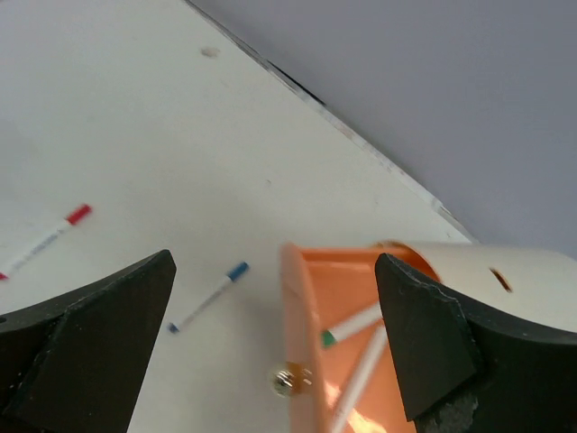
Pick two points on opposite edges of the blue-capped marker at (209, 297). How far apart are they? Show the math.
Real span ≈ 12.4 cm
Edge pixels: (170, 331), (247, 264)
Span in pixels = sqrt((247 - 170)^2 + (331 - 264)^2) = 102 px
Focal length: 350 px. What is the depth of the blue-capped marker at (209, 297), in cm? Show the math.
Depth = focal length * real span / span in pixels = 350 * 12.4 / 102 = 42.5 cm
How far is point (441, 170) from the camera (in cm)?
57.9
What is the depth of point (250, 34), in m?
0.641
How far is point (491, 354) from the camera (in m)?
0.068
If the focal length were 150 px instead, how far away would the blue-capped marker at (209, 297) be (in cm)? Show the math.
Depth = focal length * real span / span in pixels = 150 * 12.4 / 102 = 18.2 cm
